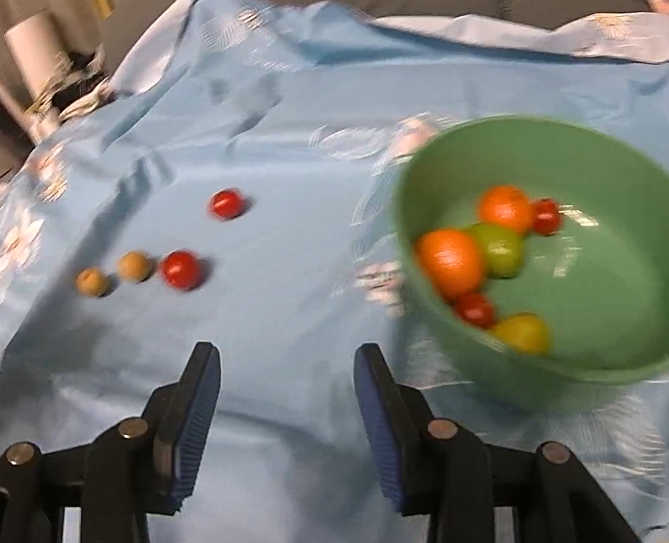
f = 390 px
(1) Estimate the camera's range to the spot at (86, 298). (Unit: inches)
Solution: Maybe 11.3 in.
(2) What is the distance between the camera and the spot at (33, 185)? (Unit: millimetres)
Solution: 422 mm from the camera.
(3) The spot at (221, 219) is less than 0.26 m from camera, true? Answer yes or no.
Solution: no
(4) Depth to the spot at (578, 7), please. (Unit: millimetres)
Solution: About 397 mm from the camera.
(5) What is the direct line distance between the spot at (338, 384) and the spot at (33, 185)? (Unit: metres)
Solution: Around 0.508 m, point to point.
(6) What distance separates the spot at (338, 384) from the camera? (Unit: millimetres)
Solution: Maybe 197 mm.
